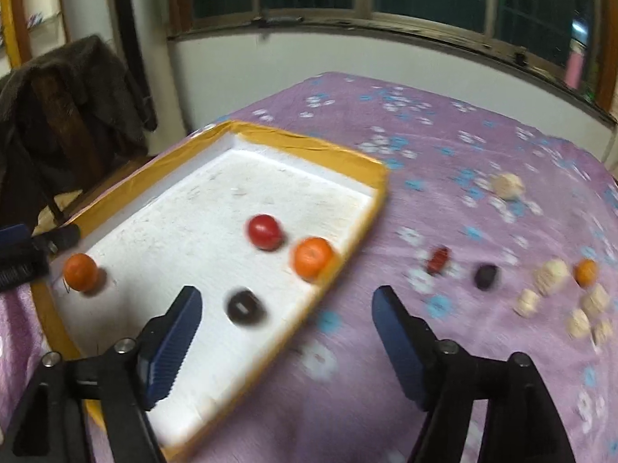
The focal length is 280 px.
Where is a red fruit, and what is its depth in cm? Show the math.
Location: (264, 232)
Opposite edges: (256, 215), (274, 251)
Apparent size = √((274 − 256)² + (251 − 215)²) = 40 px
True size ≈ 3.3 cm
Distance = focal length × true size / apparent size = 280 × 3.3 / 40 = 23.1 cm
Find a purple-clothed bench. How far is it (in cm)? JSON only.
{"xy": [470, 173], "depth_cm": 31.2}
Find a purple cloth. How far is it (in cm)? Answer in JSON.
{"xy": [366, 388], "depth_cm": 14.7}
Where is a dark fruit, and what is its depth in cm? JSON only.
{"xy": [244, 307], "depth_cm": 17.6}
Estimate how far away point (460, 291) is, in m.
0.191
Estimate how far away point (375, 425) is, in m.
0.128
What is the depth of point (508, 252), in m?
0.212
